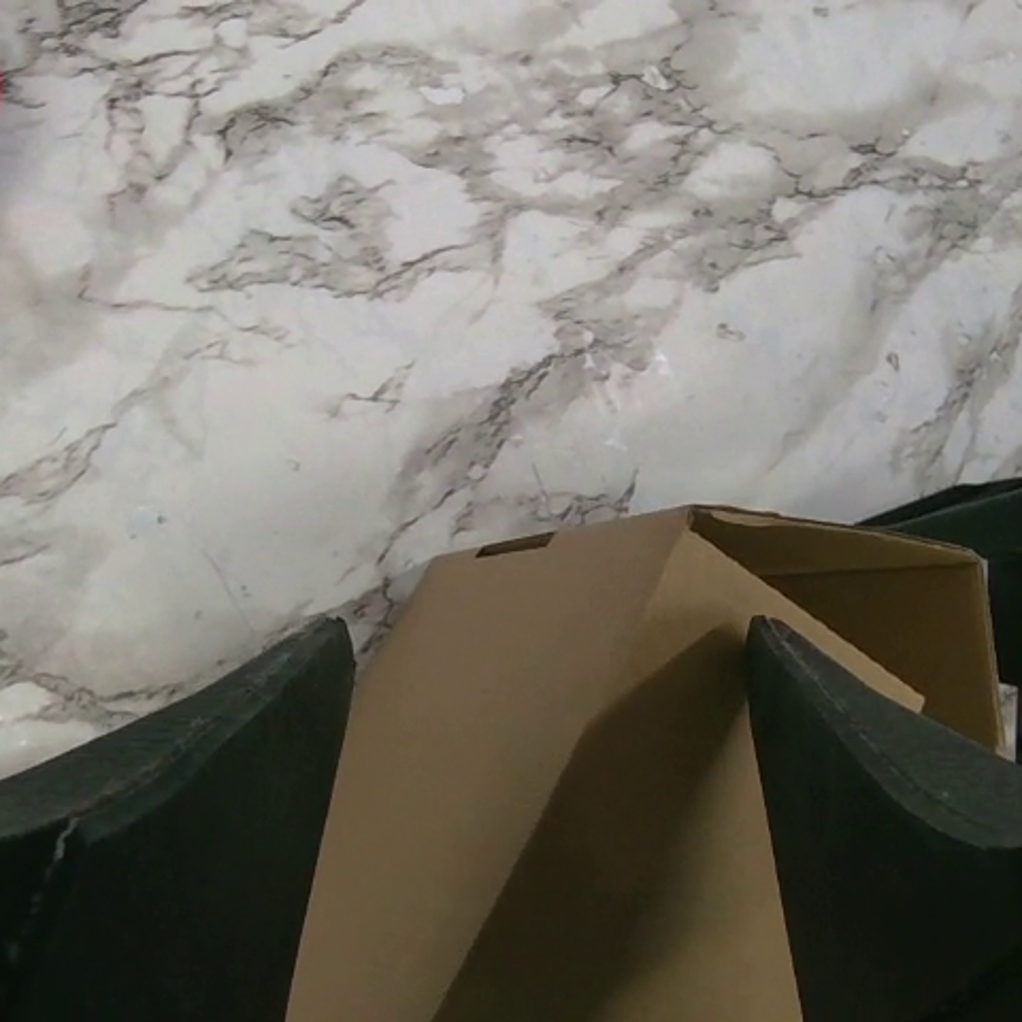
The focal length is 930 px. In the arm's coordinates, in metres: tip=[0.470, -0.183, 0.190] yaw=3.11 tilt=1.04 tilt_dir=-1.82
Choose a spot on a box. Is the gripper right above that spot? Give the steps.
Box: at (546, 882)
Where the gripper would land: (432, 638)
Gap right in the image ≈ -0.001 m
Gap up in the image ≈ -0.038 m
Image right, in the arm's axes = (cos(yaw), sin(yaw)) = (cos(3.11), sin(3.11)) = (-1.000, 0.032)
Image up, in the arm's axes = (-sin(yaw), cos(yaw)) = (-0.032, -1.000)
Move = gap right · image right + gap up · image up = -0.001 · (-1.000, 0.032) + (-0.038) · (-0.032, -1.000) = (0.002, 0.038) m
New position = tip + move = (0.470, -0.183) + (0.002, 0.038) = (0.472, -0.145) m
Distance to move = √(0.002² + 0.038²) = 0.038 m
Lined up (within 0.02 m)? 0.038 ≥ 0.02, so no
